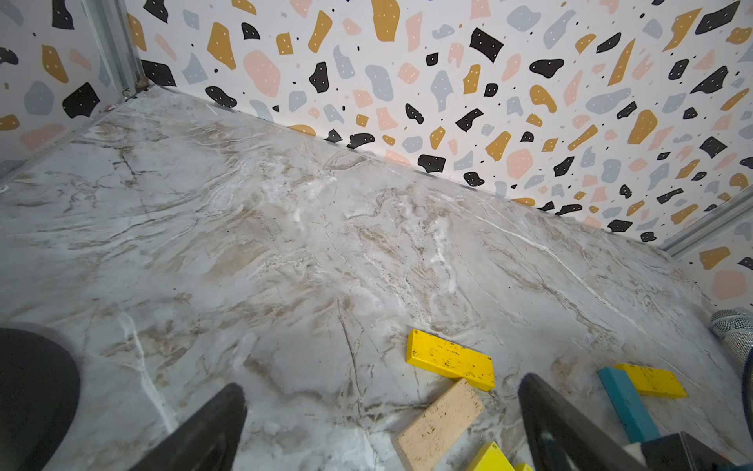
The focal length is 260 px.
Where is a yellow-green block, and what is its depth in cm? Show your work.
Position in the image: (437, 355)
Edge pixels: (407, 344), (494, 375)
Span in the image = sqrt((494 - 407)^2 + (375 - 344)^2) = 92 px
Actual span: about 9.4 cm
Depth = focal length * actual span / span in the image = 260 * 9.4 / 92 = 26.6 cm
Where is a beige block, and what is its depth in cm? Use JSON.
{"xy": [432, 434], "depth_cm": 21.6}
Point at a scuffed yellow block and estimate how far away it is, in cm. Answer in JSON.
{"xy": [487, 453], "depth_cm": 22.4}
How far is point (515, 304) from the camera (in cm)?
35.8
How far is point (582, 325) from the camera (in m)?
0.374
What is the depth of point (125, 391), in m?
0.184
